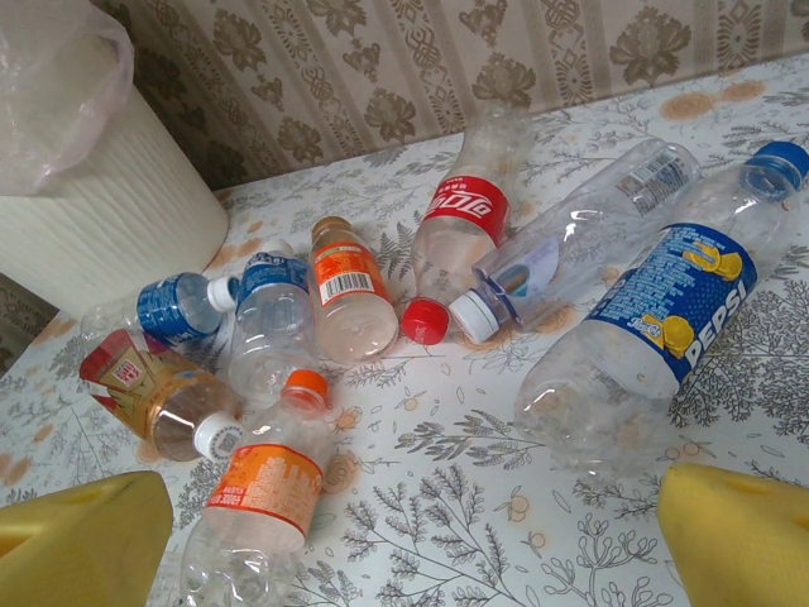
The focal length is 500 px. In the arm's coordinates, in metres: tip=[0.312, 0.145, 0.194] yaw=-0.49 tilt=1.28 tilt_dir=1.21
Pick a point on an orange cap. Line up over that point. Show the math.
Orange cap: at (306, 390)
Going straight down, the gripper lands: below the image
Offset right in the image ≈ -0.140 m
Offset up in the image ≈ 0.165 m
Image right, in the arm's axes = (cos(yaw), sin(yaw)) = (cos(-0.49), sin(-0.49)) = (0.882, -0.471)
Image up, in the arm's axes = (-sin(yaw), cos(yaw)) = (0.471, 0.882)
Move = offset right × image right + offset up × image up = -0.140 × (0.882, -0.471) + 0.165 × (0.471, 0.882) = (-0.046, 0.211) m
New position = tip + move = (0.312, 0.145) + (-0.046, 0.211) = (0.266, 0.356) m
Length of the move = √((-0.046)² + 0.211²) = 0.216 m
Lined up already (within 0.02 m)? 0.216 ≥ 0.02, so no
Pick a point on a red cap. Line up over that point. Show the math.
Red cap: at (426, 321)
Going straight down, the gripper lands: below the image
Offset right in the image ≈ -0.044 m
Offset up in the image ≈ 0.180 m
Image right, in the arm's axes = (cos(yaw), sin(yaw)) = (cos(-0.49), sin(-0.49)) = (0.882, -0.471)
Image up, in the arm's axes = (-sin(yaw), cos(yaw)) = (0.471, 0.882)
Move = offset right × image right + offset up × image up = -0.044 × (0.882, -0.471) + 0.180 × (0.471, 0.882) = (0.046, 0.179) m
New position = tip + move = (0.312, 0.145) + (0.046, 0.179) = (0.358, 0.324) m
Length of the move = √(0.046² + 0.179²) = 0.185 m
Lined up already (within 0.02 m)? 0.185 ≥ 0.02, so no
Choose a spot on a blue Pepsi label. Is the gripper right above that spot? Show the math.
Blue Pepsi label: at (664, 318)
Going straight down, the gripper lands: below the image
Offset right in the image ≈ 0.081 m
Offset up in the image ≈ 0.120 m
Image right, in the arm's axes = (cos(yaw), sin(yaw)) = (cos(-0.49), sin(-0.49)) = (0.882, -0.471)
Image up, in the arm's axes = (-sin(yaw), cos(yaw)) = (0.471, 0.882)
Move = offset right × image right + offset up × image up = 0.081 × (0.882, -0.471) + 0.120 × (0.471, 0.882) = (0.128, 0.068) m
New position = tip + move = (0.312, 0.145) + (0.128, 0.068) = (0.440, 0.213) m
Length of the move = √(0.128² + 0.068²) = 0.145 m
Lined up (within 0.02 m)? 0.145 ≥ 0.02, so no
